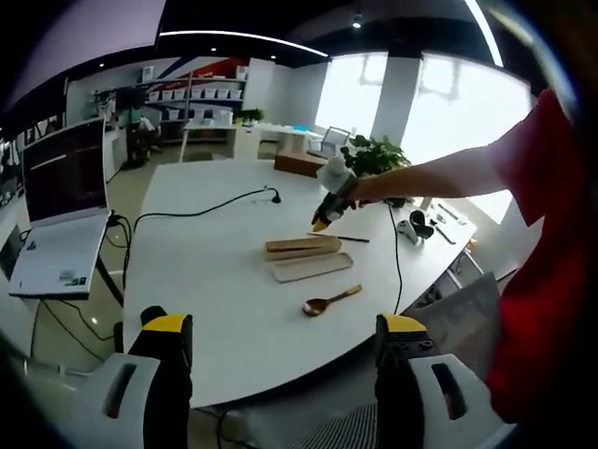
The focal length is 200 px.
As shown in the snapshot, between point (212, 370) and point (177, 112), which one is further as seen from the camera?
point (177, 112)

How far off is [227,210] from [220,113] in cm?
351.1

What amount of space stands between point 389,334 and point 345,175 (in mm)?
370

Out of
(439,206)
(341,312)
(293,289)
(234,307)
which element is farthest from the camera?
(439,206)

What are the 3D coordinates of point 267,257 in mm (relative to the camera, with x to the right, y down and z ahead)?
(-65, 83, 517)

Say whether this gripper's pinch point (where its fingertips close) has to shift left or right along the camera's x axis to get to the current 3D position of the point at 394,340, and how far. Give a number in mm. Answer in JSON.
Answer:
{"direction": "right", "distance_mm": 53}

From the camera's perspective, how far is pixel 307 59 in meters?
3.92

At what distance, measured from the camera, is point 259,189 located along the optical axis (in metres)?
0.87

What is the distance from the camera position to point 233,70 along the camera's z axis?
410.3 cm

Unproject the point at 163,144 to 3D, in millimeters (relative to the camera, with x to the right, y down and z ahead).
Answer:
(-3548, -2243, 4252)

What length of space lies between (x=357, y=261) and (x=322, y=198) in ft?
1.36

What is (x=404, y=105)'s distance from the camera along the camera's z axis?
2.15 m

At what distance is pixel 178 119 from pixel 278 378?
6038 millimetres

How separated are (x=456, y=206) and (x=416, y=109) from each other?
1478mm

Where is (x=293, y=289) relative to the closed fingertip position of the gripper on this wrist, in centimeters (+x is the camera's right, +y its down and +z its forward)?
(0.7, 9.6, 31.9)

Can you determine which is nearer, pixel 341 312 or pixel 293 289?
pixel 341 312

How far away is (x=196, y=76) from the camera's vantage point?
3.83 metres

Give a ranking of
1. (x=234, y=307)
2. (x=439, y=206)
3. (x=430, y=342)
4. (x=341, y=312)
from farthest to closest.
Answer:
(x=439, y=206) → (x=341, y=312) → (x=234, y=307) → (x=430, y=342)

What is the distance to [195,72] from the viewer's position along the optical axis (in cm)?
375.2

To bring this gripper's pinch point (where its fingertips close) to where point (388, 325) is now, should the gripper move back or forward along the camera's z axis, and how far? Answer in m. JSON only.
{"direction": "back", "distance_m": 0.033}

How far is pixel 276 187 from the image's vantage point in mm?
914

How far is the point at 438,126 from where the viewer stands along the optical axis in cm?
185.0

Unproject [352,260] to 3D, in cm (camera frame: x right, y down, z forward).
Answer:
(18.1, 10.2, 56.7)

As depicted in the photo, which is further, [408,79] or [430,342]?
[408,79]

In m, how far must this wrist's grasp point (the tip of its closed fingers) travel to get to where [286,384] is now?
0.26

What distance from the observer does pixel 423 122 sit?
6.666 ft

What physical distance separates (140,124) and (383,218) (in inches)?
192.21
